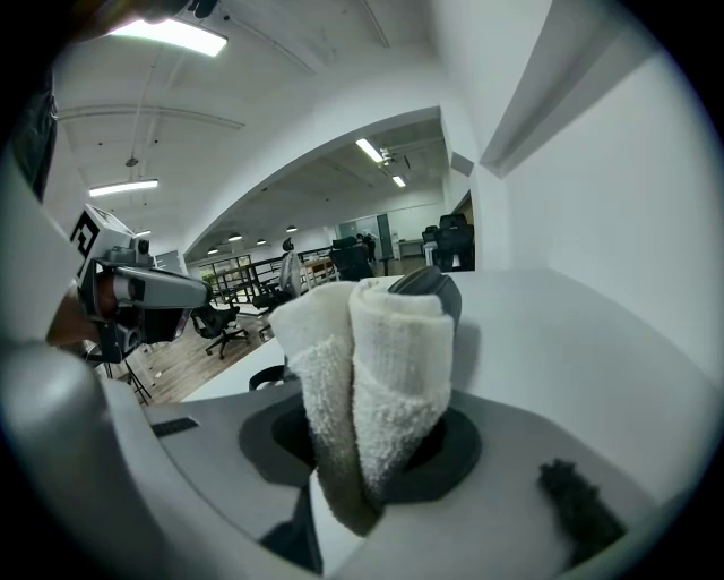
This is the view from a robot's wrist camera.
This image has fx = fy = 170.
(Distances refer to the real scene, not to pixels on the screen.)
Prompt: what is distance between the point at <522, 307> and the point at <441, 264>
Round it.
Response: 2.0 meters

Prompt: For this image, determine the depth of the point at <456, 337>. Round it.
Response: 0.3 meters

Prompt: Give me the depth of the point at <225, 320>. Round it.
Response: 1.8 meters

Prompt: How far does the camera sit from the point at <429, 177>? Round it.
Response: 4.8 meters

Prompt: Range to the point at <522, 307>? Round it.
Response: 0.4 meters

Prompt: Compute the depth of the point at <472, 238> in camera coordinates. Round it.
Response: 1.9 meters

